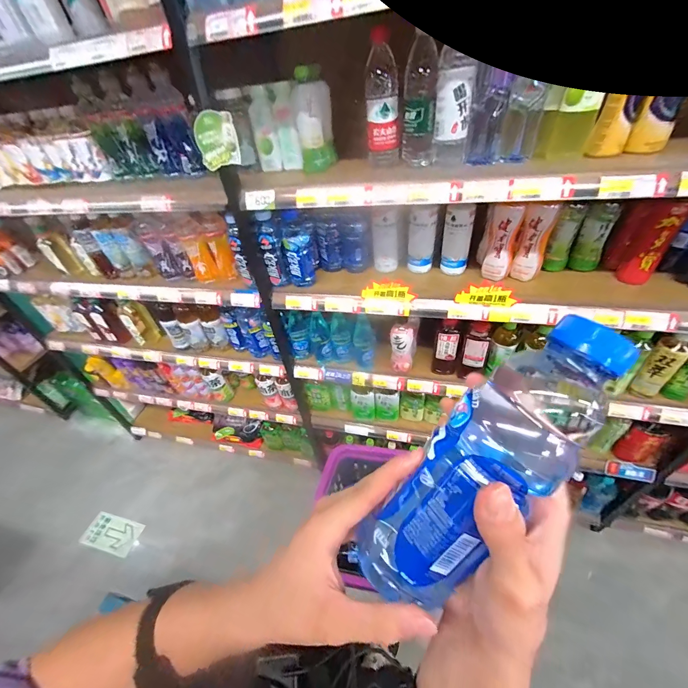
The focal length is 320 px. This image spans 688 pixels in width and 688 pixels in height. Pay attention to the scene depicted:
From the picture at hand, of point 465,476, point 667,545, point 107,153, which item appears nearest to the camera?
point 465,476

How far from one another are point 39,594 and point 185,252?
5.636 ft

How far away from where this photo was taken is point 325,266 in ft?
3.082

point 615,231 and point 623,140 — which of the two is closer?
point 623,140

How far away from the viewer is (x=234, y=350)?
1.216 metres

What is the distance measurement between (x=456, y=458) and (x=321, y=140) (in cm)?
75.0

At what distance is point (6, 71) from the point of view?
0.666 m

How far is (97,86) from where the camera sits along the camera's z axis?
72.0cm

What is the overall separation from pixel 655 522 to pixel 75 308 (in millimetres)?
2416

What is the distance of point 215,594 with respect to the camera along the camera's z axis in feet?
0.865

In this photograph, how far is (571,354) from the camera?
0.174m

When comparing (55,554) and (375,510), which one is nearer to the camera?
(375,510)

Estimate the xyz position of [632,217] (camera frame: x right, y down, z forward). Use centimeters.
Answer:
(63.3, -27.7, 69.1)

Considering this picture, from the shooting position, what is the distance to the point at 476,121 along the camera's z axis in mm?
598

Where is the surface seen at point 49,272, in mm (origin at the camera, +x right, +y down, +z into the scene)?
(-1073, -259, 1146)

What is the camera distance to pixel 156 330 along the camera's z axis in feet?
4.248

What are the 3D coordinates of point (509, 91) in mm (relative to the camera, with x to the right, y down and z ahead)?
(293, -448, 559)

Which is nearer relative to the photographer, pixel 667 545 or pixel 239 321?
pixel 239 321

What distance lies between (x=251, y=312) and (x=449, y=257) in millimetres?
632

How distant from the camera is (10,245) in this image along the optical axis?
3.831 ft

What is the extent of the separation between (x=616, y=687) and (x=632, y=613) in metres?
0.237

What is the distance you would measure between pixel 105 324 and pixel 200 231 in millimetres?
722

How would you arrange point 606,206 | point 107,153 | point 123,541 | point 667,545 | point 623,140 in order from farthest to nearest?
point 123,541, point 667,545, point 107,153, point 606,206, point 623,140
